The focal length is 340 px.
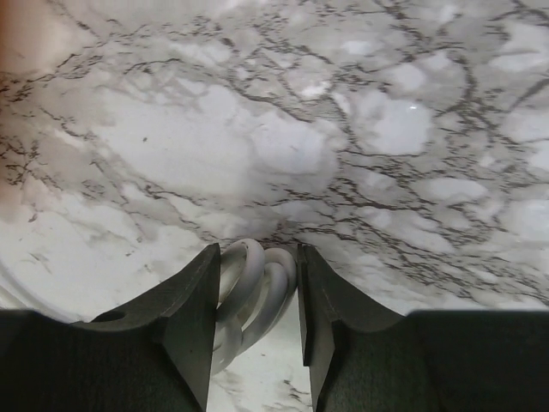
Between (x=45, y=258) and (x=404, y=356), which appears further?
(x=45, y=258)

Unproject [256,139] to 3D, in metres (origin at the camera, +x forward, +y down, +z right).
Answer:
(0.145, -0.030, -0.009)

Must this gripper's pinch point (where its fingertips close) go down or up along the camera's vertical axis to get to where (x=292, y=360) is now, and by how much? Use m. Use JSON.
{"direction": "down", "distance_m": 0.062}

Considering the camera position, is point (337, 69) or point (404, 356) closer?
point (404, 356)

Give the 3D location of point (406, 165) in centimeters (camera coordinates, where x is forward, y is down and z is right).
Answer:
(13.2, -1.8, 5.1)

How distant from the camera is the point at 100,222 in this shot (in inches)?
7.32

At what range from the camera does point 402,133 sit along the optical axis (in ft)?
0.422

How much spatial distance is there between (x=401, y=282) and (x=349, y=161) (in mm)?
59

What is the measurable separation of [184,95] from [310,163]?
0.063m

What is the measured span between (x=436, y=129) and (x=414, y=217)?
0.036 metres

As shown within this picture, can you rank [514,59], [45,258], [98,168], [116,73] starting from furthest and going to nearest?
1. [45,258]
2. [98,168]
3. [116,73]
4. [514,59]

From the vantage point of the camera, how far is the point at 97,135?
0.167 meters

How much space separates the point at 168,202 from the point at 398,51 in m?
0.122

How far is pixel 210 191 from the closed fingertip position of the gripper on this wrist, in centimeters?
3.9

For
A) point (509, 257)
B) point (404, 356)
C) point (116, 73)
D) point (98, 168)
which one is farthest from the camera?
point (98, 168)

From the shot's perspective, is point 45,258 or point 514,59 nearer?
point 514,59

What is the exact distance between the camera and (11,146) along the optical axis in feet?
0.609

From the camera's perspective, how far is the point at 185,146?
0.156 m

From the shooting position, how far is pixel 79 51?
0.155 meters

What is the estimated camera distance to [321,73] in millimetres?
130

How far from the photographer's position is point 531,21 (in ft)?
0.352

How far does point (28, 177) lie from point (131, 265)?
7.8 centimetres

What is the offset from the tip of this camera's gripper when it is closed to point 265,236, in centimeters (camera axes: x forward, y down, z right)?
(1.1, -0.6, 0.1)

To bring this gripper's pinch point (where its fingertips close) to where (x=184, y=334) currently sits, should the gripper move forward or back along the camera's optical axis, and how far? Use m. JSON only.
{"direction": "back", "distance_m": 0.062}

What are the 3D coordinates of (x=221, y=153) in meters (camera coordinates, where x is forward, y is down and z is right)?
(0.152, -0.026, -0.025)

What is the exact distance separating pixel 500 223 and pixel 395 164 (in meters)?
0.047

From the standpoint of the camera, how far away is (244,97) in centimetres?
14.1
